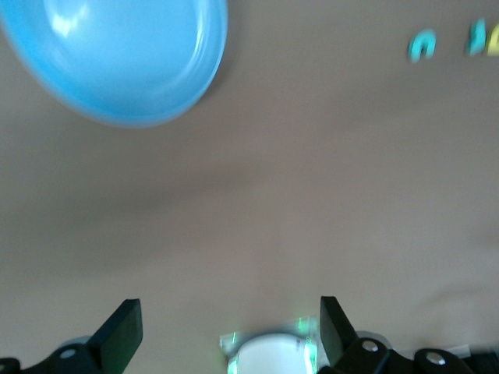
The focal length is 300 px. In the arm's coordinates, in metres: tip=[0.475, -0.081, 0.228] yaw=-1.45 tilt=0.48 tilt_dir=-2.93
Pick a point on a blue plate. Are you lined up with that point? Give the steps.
Blue plate: pixel (130, 62)
Spot straight below the gripper: (232, 136)
Gap right in the picture: about -0.100 m
Gap up in the picture: about 0.088 m
Picture right, in the arm's axes = (cos(yaw), sin(yaw)) = (cos(-1.45), sin(-1.45)) = (0.121, -0.993)
Picture up, in the arm's axes = (-sin(yaw), cos(yaw)) = (0.993, 0.121)
Move = gap right * picture right + gap up * picture up = -0.100 * (0.121, -0.993) + 0.088 * (0.993, 0.121) = (0.075, 0.110) m
Goal = tip + move = (0.475, -0.081) + (0.075, 0.110) = (0.550, 0.029) m
Distance to move = sqrt(0.075^2 + 0.110^2) = 0.133 m
Lined up (within 0.02 m)? 0.133 >= 0.02, so no
